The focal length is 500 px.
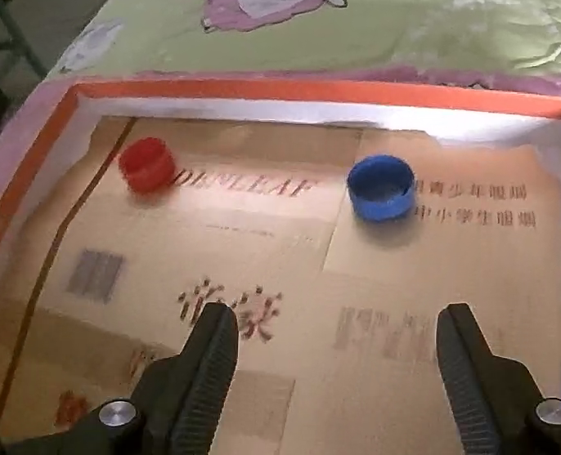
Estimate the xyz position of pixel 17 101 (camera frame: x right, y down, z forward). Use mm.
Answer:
(-906, -402, 1516)

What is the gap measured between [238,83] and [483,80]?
0.450ft

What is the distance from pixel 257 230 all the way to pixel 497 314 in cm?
11.4

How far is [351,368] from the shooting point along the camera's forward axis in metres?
0.192

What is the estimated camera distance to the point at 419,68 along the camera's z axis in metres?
0.276

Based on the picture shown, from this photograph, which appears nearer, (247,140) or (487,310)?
(487,310)

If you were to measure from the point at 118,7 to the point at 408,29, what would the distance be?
0.886 feet

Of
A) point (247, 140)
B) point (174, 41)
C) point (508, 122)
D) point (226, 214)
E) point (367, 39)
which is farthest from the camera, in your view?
point (174, 41)

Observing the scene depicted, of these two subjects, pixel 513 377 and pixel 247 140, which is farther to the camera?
pixel 247 140

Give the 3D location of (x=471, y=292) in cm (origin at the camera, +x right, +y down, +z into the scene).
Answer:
(7.7, 2.7, 19.5)

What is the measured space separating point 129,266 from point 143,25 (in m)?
0.232

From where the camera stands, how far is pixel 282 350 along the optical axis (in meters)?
0.203

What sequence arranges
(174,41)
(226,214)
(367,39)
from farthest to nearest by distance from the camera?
1. (174,41)
2. (367,39)
3. (226,214)

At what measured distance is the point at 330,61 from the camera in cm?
29.8

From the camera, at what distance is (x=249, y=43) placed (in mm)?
329

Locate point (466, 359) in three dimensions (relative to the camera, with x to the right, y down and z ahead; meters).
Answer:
(0.035, 0.026, 0.091)

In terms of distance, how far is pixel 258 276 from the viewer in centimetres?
22.4

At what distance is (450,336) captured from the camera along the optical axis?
103 millimetres

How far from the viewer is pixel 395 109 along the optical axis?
0.778ft

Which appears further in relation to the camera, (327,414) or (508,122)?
(508,122)

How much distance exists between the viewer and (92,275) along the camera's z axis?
246mm

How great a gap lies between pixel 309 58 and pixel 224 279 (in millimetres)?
157
